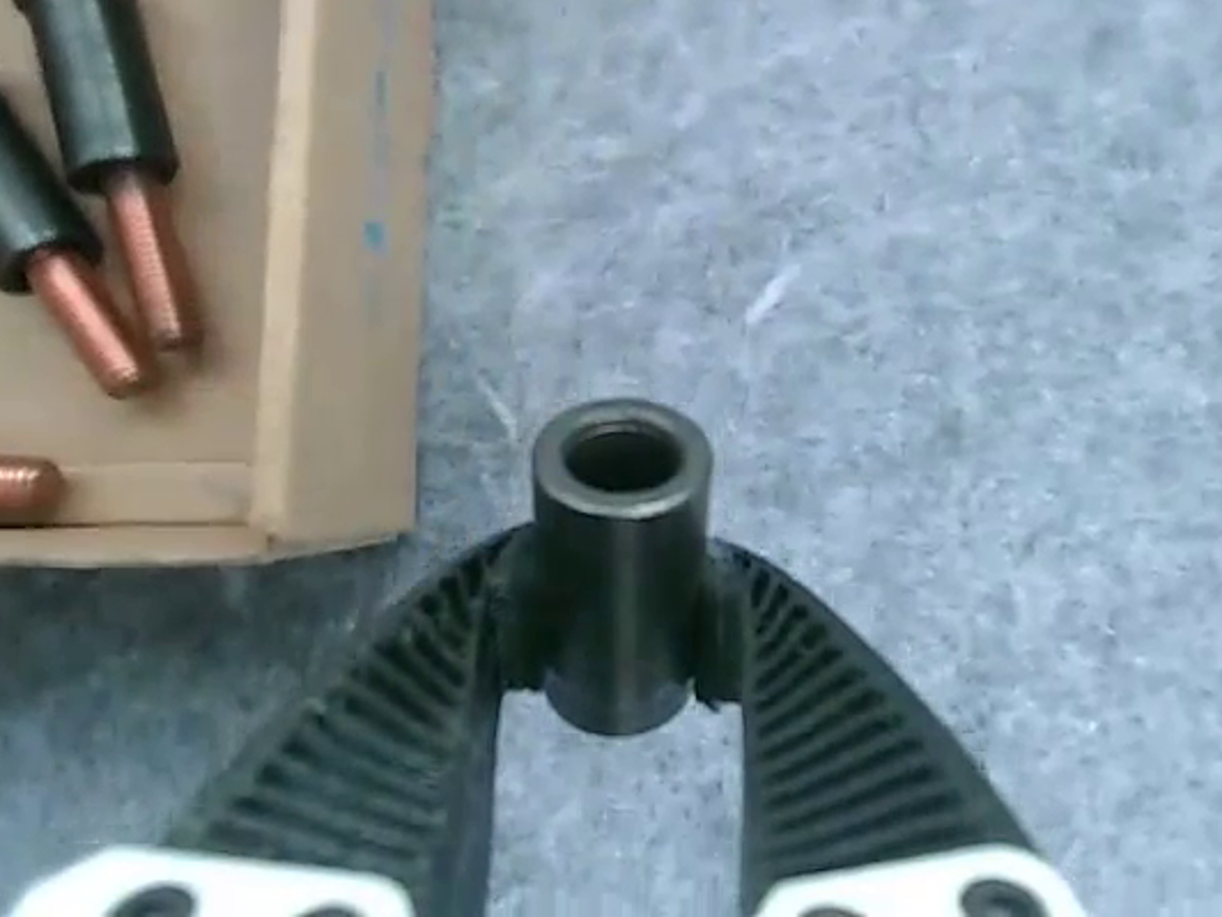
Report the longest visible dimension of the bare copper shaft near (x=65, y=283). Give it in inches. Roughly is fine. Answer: 1
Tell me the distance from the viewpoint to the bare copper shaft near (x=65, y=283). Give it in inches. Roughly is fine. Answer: 7
